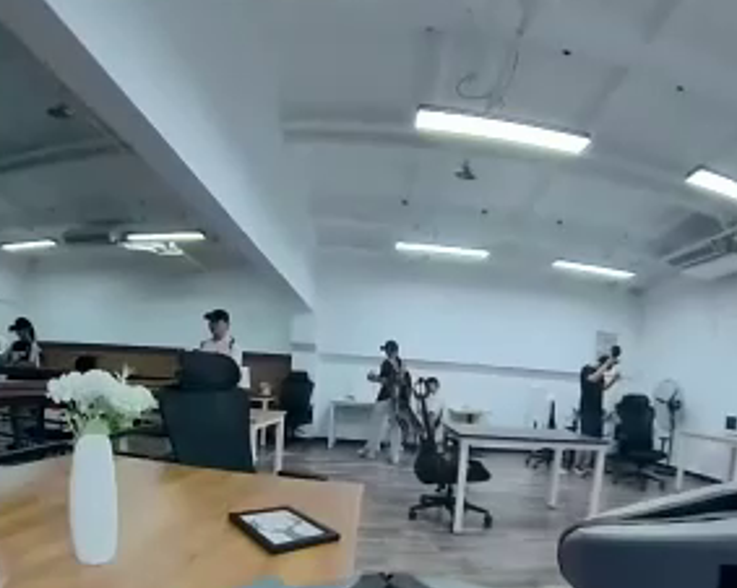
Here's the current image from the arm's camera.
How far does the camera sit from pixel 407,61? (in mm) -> 3154 mm.
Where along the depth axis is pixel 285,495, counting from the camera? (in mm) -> 940 mm.
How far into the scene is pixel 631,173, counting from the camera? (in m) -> 3.860 m.
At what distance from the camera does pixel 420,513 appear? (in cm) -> 288.4 cm.
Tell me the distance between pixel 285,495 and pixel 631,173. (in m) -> 4.646 m.
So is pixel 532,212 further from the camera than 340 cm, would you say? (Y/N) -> Y.
